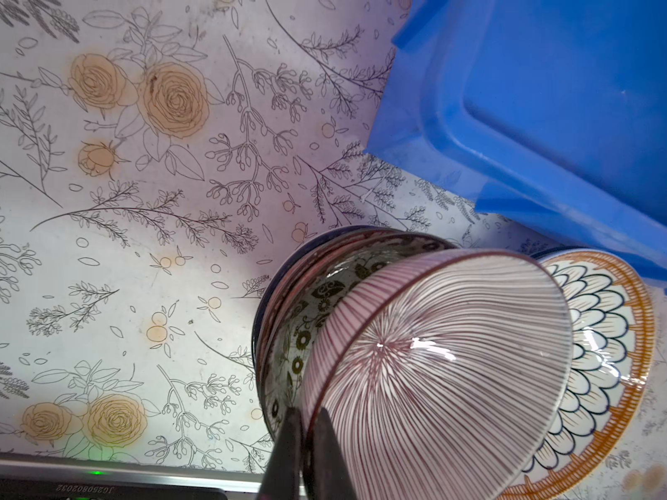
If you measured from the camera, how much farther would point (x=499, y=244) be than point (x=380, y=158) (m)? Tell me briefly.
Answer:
It's 0.049 meters deeper.
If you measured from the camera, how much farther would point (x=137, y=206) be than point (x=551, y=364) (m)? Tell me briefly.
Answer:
It's 0.039 meters deeper.
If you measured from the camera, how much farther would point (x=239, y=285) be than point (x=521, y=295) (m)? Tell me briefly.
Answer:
It's 0.070 meters deeper.
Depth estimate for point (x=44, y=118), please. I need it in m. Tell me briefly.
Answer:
Roughly 0.145 meters from the viewpoint.
